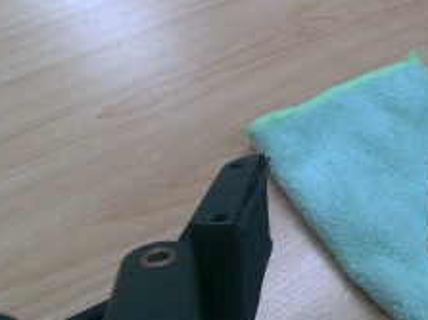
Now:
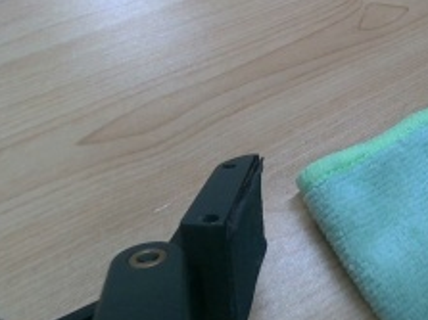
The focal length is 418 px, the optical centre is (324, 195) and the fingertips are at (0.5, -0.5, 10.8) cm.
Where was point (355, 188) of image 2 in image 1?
[287, 135]
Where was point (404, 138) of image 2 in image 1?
[323, 103]
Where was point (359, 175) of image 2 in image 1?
[290, 126]
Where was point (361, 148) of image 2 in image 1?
[292, 109]
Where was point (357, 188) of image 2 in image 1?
[289, 135]
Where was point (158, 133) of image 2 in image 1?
[151, 109]
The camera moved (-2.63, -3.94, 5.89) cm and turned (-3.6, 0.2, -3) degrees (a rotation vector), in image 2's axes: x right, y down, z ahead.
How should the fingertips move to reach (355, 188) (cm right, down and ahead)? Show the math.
In image 1: (287, 135)
Lens distortion: small
Corrected for the turn = (287, 135) rotated by (3.6, -0.2, 3) degrees = (289, 106)
Shift in y = 106 - 188 = -82 px
Pixels from centre = 106 - 195 = -89 px
Depth = (focal length * move down - pixels from centre * move ahead) / shift = (418 * (-3.94) - (-89) * 5.89) / (-82) = (-1646.92 - (-524.21)) / (-82) = -1122.71 / (-82) = 13.7 cm
Right of the camera = (x - centre x) * depth / focal length = (355 - 324) * 13.7 / 418 = 1.0 cm
Down from the camera = (y - centre y) * depth / focal length = (188 - 195) * 13.7 / 418 = -0.2 cm
Offset = (right, down, depth) - fingertips = (1.0, -0.2, 13.7) - (0.5, -0.5, 10.8) = (0.5, 0.3, 2.9) cm
Between the fingers? no
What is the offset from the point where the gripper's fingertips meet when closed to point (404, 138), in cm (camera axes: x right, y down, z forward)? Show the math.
In image 1: (323, 103)
Lens distortion: small
Corrected for the turn = (323, 103) rotated by (3.6, -0.2, 3) degrees = (327, 75)
Shift in x = 327 - 404 = -77 px
Pixels from centre = 327 - 324 = 3 px
Depth = (focal length * move right - pixels from centre * move ahead) / shift = (418 * (-2.63) - 3 * 5.89) / (-77) = (-1099.34 - 17.67) / (-77) = -1117.01 / (-77) = 14.5 cm
Right of the camera = (x - centre x) * depth / focal length = (404 - 324) * 14.5 / 418 = 2.8 cm
Down from the camera = (y - centre y) * depth / focal length = (138 - 195) * 14.5 / 418 = -2.0 cm
Offset = (right, down, depth) - fingertips = (2.8, -2.0, 14.5) - (0.5, -0.5, 10.8) = (2.3, -1.5, 3.7) cm
Between the fingers? no
